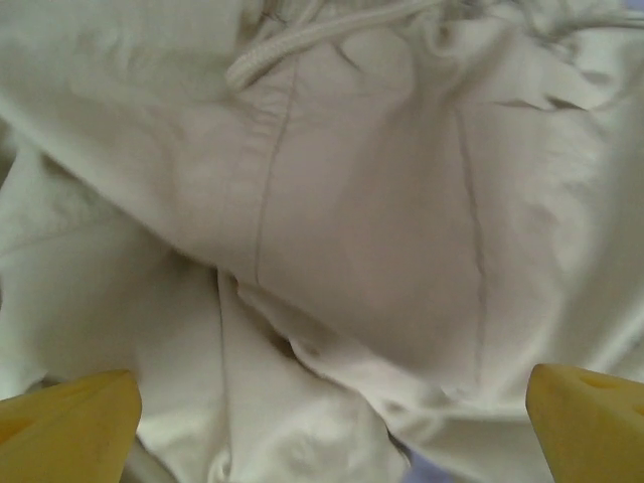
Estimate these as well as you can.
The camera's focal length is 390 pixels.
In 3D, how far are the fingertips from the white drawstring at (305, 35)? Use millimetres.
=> Approximately 101 mm.
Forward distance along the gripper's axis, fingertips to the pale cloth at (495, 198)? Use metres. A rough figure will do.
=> Approximately 0.06 m.
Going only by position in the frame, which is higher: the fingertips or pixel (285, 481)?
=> The fingertips.
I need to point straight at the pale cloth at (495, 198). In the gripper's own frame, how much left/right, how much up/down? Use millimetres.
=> Right: 57 mm, up: 26 mm.
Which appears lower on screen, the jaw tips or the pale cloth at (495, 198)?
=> The jaw tips.
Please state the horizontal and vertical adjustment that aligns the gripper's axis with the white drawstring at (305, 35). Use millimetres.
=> Left: 8 mm, up: 77 mm.
